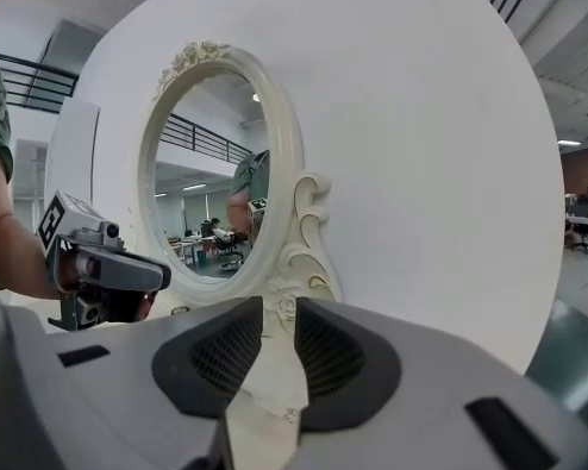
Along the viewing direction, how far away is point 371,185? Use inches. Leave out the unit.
10.6
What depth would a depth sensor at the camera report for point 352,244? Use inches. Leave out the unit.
11.5
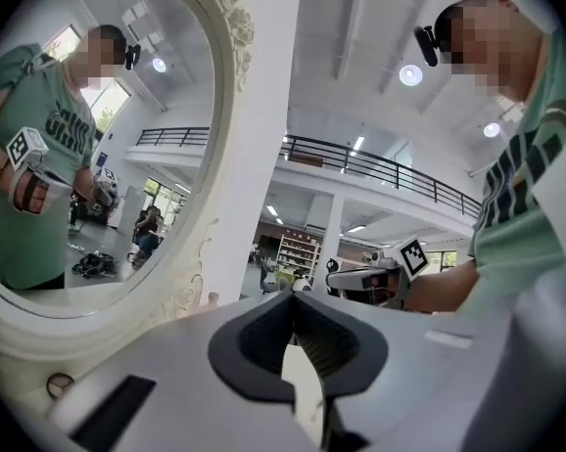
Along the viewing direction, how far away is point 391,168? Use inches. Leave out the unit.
120.8
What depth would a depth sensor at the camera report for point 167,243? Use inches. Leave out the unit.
11.6
